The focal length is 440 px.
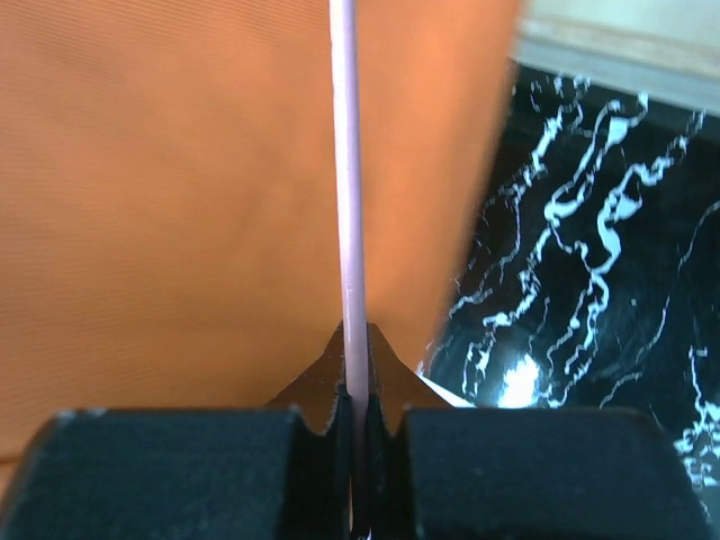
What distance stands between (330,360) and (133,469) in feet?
0.246

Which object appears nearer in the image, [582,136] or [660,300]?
[660,300]

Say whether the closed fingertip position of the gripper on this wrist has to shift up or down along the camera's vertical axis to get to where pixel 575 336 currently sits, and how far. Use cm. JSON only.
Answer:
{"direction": "down", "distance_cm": 3.0}

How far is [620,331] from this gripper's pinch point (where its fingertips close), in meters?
0.275

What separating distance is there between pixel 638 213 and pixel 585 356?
118mm

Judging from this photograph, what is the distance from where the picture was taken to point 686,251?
322 millimetres

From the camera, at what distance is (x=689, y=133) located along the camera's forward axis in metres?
0.324

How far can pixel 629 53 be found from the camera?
0.298 metres

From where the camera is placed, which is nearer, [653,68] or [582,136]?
[653,68]

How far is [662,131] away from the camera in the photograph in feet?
1.087

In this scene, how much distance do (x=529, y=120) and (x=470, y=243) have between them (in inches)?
4.47

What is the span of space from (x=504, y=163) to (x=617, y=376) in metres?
0.193

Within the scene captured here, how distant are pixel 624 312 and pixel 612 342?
25mm

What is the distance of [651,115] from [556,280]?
0.144m

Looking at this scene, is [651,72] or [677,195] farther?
[677,195]

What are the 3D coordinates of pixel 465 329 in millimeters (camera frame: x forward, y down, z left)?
(385, 47, -88)

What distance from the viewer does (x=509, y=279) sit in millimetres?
372

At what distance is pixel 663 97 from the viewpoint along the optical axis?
32.9cm

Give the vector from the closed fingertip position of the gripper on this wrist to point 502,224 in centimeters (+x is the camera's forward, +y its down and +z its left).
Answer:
(22.7, -6.2, -12.0)

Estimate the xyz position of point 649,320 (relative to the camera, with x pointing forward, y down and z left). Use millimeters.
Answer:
(330, 34, -216)

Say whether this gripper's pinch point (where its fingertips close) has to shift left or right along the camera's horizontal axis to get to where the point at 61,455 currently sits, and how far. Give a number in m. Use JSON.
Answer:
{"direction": "left", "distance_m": 0.020}

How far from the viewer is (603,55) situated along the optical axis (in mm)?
311

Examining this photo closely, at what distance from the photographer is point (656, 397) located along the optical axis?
32.6 cm

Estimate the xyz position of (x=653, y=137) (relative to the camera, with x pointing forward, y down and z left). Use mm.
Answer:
(333, -105, -221)

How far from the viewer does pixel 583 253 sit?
0.350m
